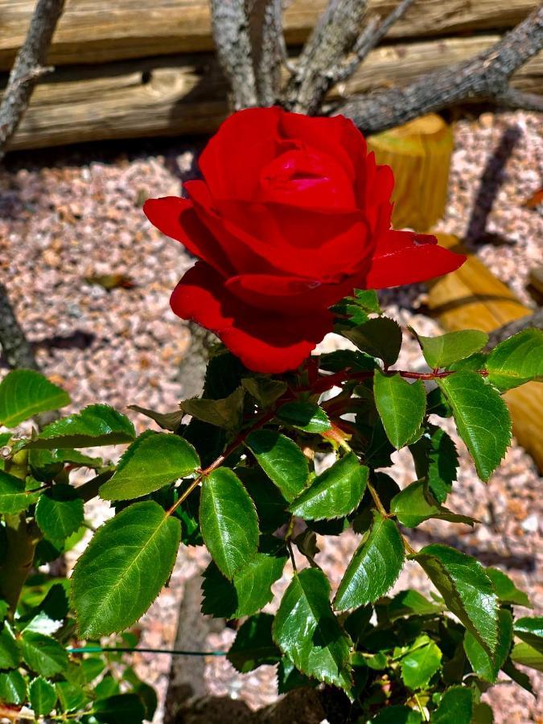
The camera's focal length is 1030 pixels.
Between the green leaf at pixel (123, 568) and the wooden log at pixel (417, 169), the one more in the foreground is the green leaf.
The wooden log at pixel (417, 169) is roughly 8 cm across.
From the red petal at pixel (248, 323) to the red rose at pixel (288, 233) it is 3 cm.
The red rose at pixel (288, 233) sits 33 cm from the camera.
